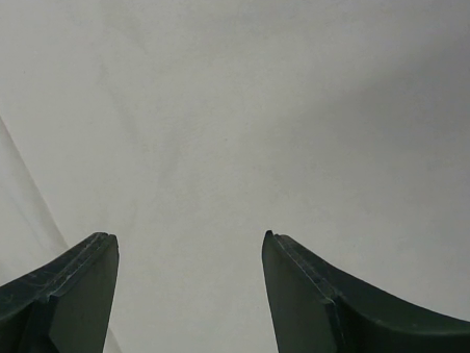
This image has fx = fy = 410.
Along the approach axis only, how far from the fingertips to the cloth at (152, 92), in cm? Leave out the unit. 17.3
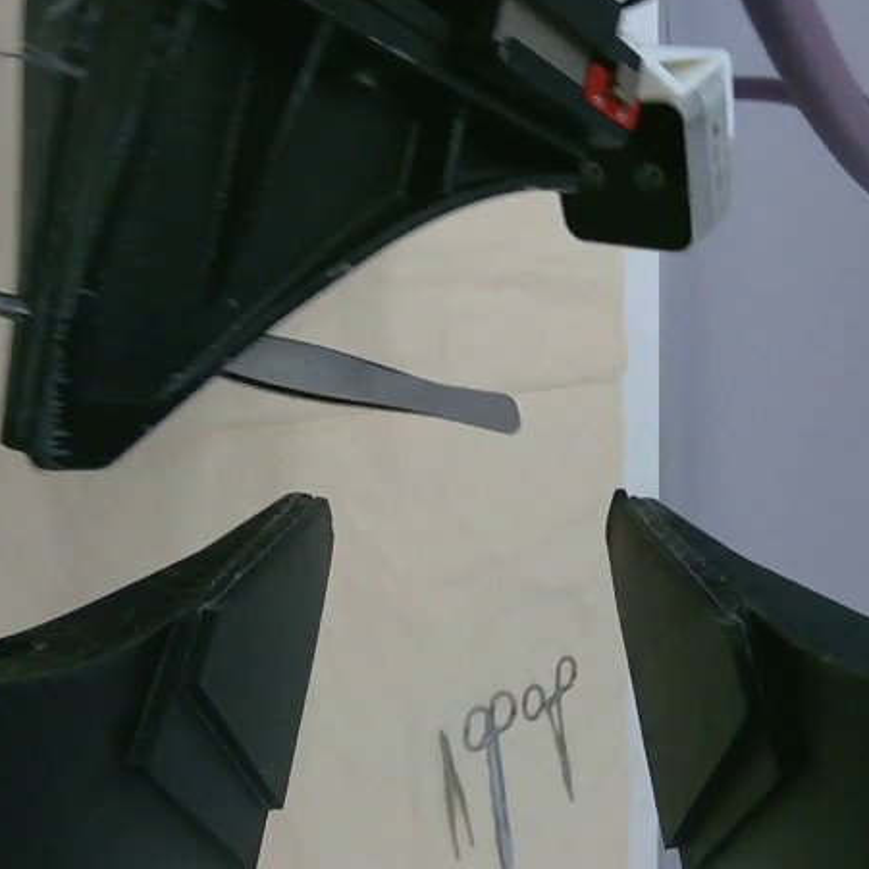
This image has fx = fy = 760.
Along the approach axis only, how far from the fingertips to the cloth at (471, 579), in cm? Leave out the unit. 16.8
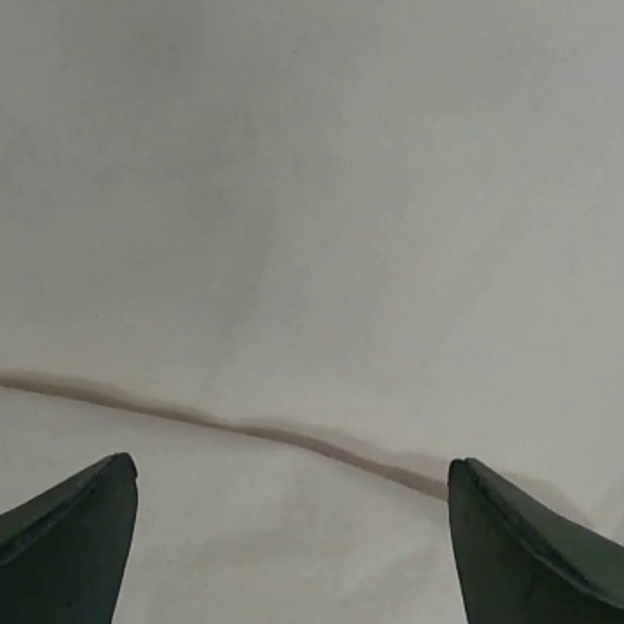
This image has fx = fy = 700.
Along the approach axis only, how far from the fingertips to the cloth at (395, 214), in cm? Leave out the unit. 13.5
